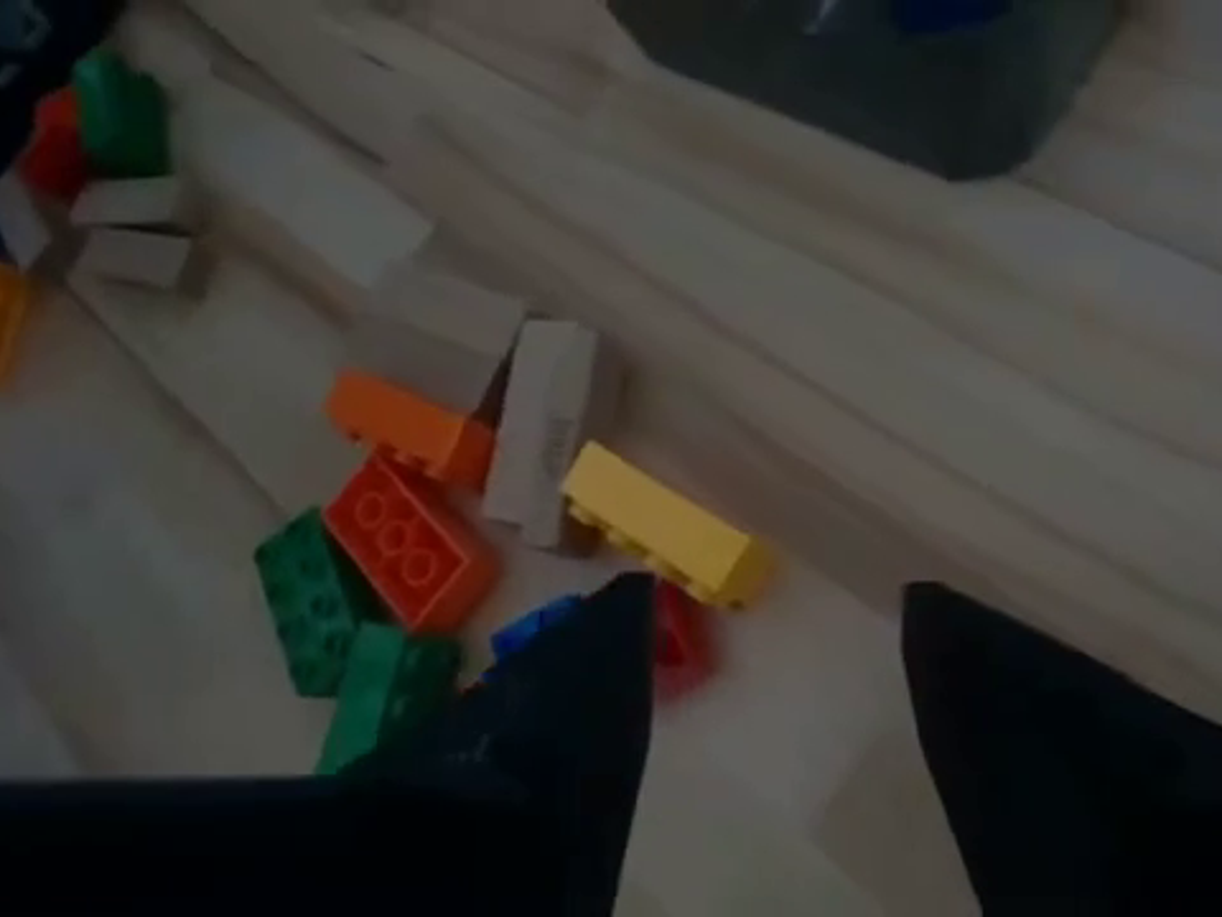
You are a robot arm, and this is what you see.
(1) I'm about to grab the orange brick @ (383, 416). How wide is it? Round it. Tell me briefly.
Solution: 2 centimeters
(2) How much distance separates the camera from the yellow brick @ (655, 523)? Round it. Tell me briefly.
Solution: Roughly 25 centimeters.
